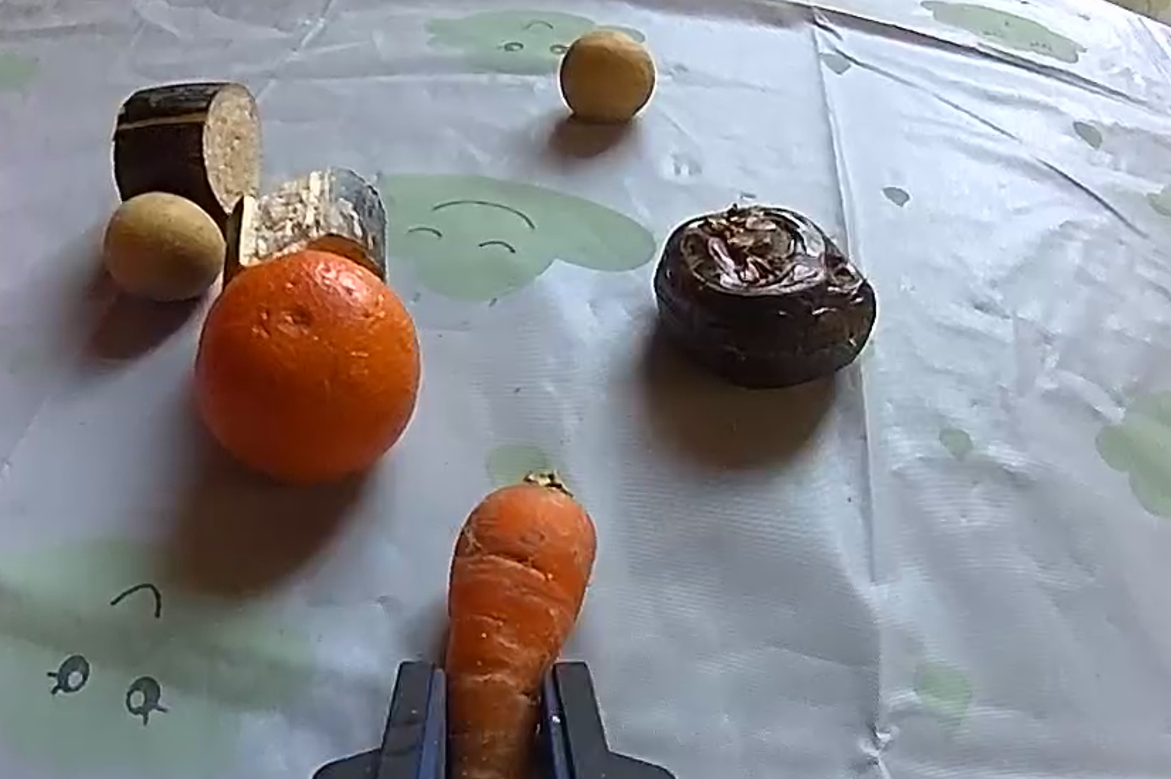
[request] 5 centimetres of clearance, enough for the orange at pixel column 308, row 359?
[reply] yes
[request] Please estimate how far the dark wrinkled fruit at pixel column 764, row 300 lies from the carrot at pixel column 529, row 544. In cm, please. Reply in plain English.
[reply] The straight-line distance between the dark wrinkled fruit at pixel column 764, row 300 and the carrot at pixel column 529, row 544 is 6.4 centimetres.
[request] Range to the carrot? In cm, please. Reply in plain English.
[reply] The depth of the carrot is 13.0 centimetres.
